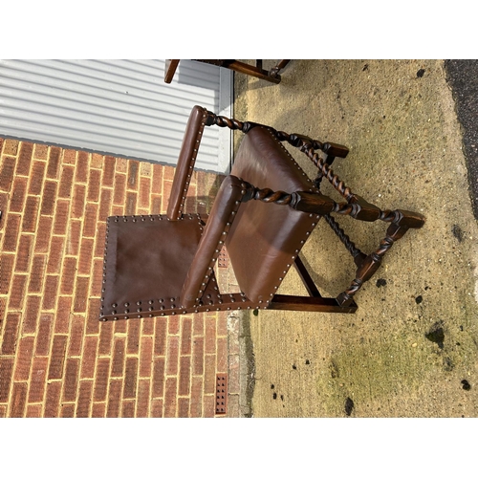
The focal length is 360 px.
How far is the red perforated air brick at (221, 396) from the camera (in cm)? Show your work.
Endpoints: (222, 372), (220, 415)
Physical size ≈ 31.1 cm
Apparent size = √((222 − 220)² + (415 − 372)²) = 43 px
Depth = focal length × physical size / apparent size = 360 × 31.1 / 43 = 260.4 cm
